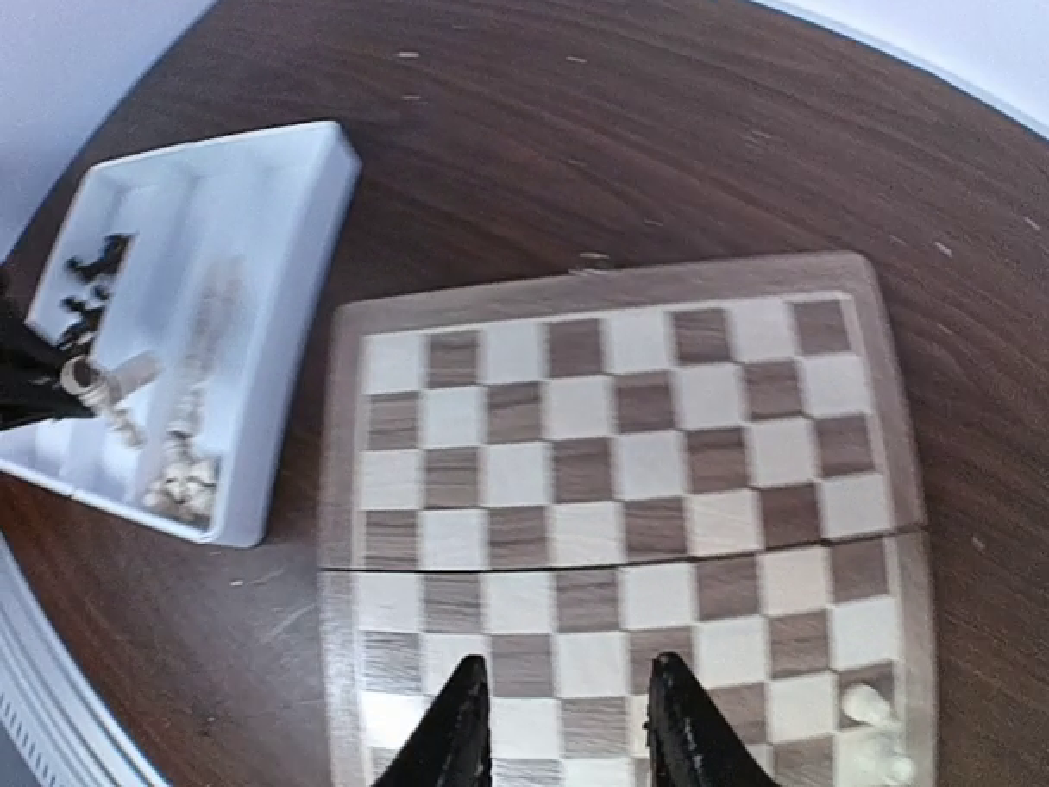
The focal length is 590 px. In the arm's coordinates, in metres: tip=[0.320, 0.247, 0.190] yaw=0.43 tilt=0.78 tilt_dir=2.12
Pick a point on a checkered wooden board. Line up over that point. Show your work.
Checkered wooden board: pixel (627, 477)
Where the gripper would land: (614, 621)
Gap right in the picture ≈ 0.007 m
Gap up in the picture ≈ 0.064 m
Picture right, in the arm's axes = (cos(yaw), sin(yaw)) = (cos(0.43), sin(0.43)) = (0.909, 0.417)
Picture up, in the arm's axes = (-sin(yaw), cos(yaw)) = (-0.417, 0.909)
Move = gap right × picture right + gap up × picture up = 0.007 × (0.909, 0.417) + 0.064 × (-0.417, 0.909) = (-0.020, 0.061) m
New position = tip + move = (0.320, 0.247) + (-0.020, 0.061) = (0.300, 0.308) m
Length of the move = √((-0.020)² + 0.061²) = 0.064 m
Lined up already (within 0.02 m)? 0.064 ≥ 0.02, so no
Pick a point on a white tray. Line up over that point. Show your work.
White tray: pixel (259, 199)
Where the gripper would land: (614, 621)
Gap right in the picture ≈ -0.244 m
Gap up in the picture ≈ 0.269 m
Picture right, in the arm's axes = (cos(yaw), sin(yaw)) = (cos(0.43), sin(0.43)) = (0.909, 0.417)
Picture up, in the arm's axes = (-sin(yaw), cos(yaw)) = (-0.417, 0.909)
Move = gap right × picture right + gap up × picture up = -0.244 × (0.909, 0.417) + 0.269 × (-0.417, 0.909) = (-0.334, 0.143) m
New position = tip + move = (0.320, 0.247) + (-0.334, 0.143) = (-0.014, 0.390) m
Length of the move = √((-0.334)² + 0.143²) = 0.363 m
Lined up already (within 0.02 m)? 0.363 ≥ 0.02, so no
